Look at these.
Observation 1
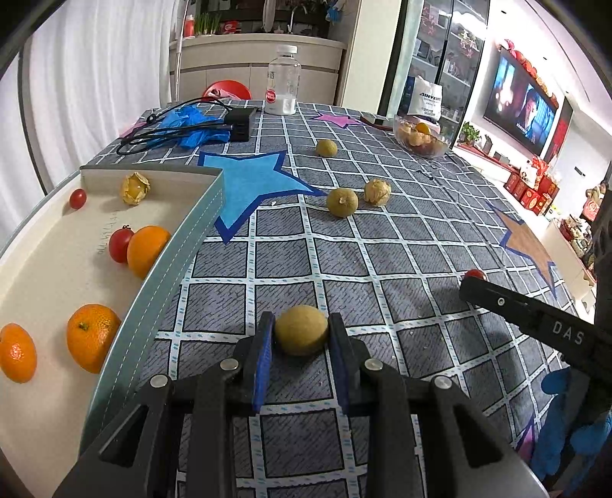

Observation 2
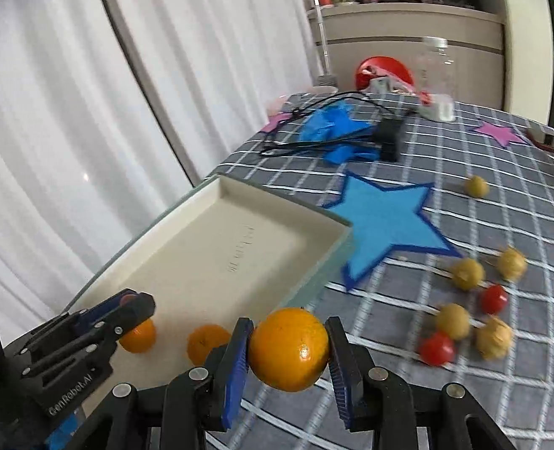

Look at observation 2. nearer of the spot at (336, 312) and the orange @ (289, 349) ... the orange @ (289, 349)
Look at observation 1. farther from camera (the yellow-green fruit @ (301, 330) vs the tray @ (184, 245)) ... the tray
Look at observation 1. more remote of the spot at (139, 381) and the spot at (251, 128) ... the spot at (251, 128)
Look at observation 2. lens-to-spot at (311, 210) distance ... 23.9 centimeters
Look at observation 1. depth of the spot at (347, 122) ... 44.0 centimeters
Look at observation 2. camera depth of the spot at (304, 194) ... 31.1 centimeters
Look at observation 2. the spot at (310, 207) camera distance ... 24.2 centimeters
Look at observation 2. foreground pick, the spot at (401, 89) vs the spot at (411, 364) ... the spot at (411, 364)
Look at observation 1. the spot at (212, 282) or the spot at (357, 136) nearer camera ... the spot at (212, 282)
